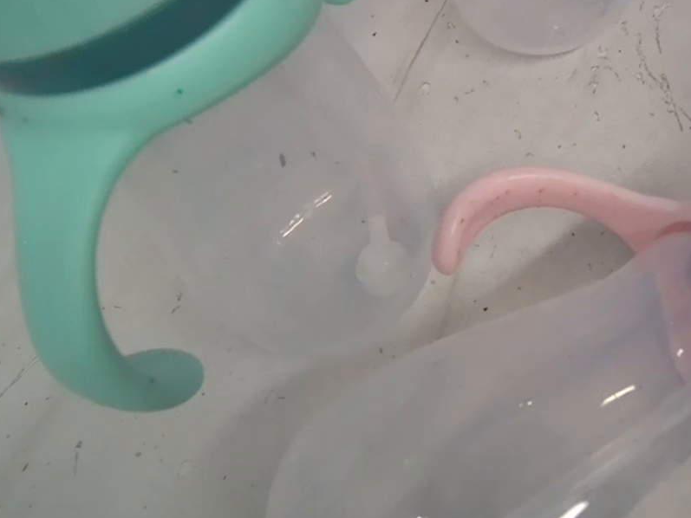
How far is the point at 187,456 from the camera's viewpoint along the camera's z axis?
206mm

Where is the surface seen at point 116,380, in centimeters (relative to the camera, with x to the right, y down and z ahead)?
(-4.1, 2.1, 11.9)

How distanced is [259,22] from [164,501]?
15.7 cm

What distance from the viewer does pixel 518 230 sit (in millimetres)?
199

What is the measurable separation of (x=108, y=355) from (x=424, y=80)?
0.560 ft

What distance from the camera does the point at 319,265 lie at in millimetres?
220

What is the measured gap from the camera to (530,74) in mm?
226

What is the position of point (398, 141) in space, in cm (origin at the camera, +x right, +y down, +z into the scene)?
(2.2, -4.4, 23.3)

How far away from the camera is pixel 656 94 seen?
0.667 feet

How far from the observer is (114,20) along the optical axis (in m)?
0.087

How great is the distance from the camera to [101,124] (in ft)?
0.323

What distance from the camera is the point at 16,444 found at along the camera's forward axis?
230 millimetres

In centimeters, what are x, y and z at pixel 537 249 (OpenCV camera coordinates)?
(6.7, -0.3, 19.4)

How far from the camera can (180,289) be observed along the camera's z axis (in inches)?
9.29

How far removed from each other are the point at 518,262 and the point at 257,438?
0.103m

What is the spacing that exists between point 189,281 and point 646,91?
187 mm

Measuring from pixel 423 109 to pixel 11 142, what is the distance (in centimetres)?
16.1

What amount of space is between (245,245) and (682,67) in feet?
0.590
